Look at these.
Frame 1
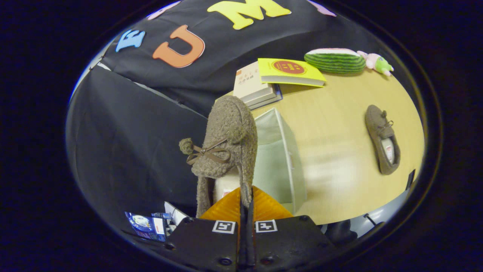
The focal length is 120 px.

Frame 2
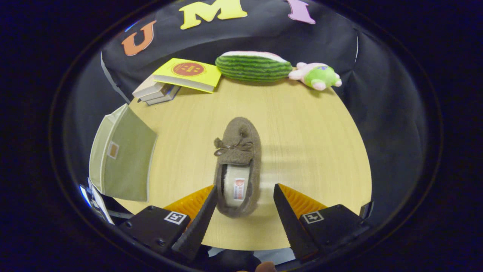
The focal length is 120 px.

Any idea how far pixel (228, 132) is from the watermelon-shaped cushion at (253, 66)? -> approximately 28.1 centimeters
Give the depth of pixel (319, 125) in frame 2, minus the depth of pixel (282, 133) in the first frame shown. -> 6.5 centimeters
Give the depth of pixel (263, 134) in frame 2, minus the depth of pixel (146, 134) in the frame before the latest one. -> -37.1 centimeters
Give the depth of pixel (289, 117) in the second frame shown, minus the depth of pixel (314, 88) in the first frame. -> -8.9 centimeters
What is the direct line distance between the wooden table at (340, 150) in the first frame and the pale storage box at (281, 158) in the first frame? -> approximately 19.7 centimeters
